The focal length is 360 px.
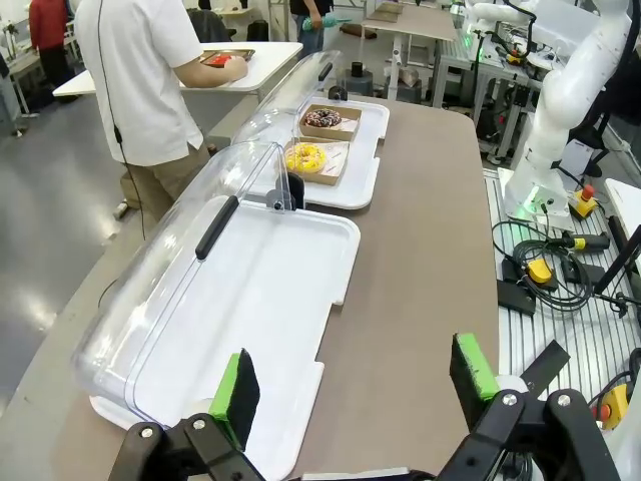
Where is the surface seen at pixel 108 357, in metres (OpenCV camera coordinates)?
(-0.205, 0.109, 0.301)

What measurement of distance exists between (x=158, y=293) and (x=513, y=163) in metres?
2.383

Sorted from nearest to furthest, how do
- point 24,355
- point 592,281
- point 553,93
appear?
1. point 553,93
2. point 592,281
3. point 24,355

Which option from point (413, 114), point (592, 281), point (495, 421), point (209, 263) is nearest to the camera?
point (495, 421)

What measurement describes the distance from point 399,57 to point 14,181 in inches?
124.54

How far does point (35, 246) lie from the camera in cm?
180.0

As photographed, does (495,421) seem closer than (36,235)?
Yes

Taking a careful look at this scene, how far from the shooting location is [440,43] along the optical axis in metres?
2.063

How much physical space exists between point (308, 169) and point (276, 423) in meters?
0.510

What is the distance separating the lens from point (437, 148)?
2.853 feet

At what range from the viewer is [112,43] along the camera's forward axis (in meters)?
0.678

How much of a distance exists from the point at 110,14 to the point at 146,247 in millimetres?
643

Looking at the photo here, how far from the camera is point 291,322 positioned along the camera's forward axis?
52.9 cm

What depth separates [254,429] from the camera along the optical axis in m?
0.416

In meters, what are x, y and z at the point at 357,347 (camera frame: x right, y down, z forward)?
(0.055, 0.147, 0.509)

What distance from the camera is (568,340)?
65.5 centimetres

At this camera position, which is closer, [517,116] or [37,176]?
[517,116]

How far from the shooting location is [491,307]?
1.818 feet

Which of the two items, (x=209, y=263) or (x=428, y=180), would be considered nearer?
(x=209, y=263)

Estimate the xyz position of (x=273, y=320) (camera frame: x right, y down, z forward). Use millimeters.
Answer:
(-67, 112, 531)

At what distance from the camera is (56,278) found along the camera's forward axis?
163.8cm

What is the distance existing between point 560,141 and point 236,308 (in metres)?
0.850

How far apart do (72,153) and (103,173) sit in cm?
61.7
